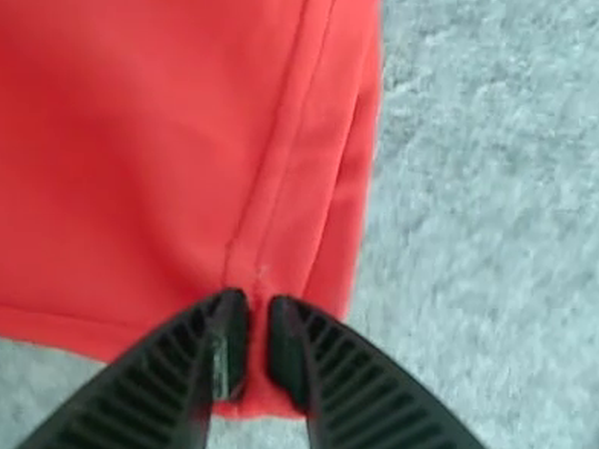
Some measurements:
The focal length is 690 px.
the surface at 578,437 distance to camera (centimeters):
25.4
depth reading for the surface at 309,74 (centimeters):
17.3
depth of the surface at 375,190 (centimeters):
23.2
the surface at 309,74 to the surface at 578,437 straight line (centimeters):
17.2
the surface at 596,275 depth (centimeters):
23.9
range to the surface at 457,150 (centimeters):
22.9
depth to the surface at 42,407 (centimeters):
25.3
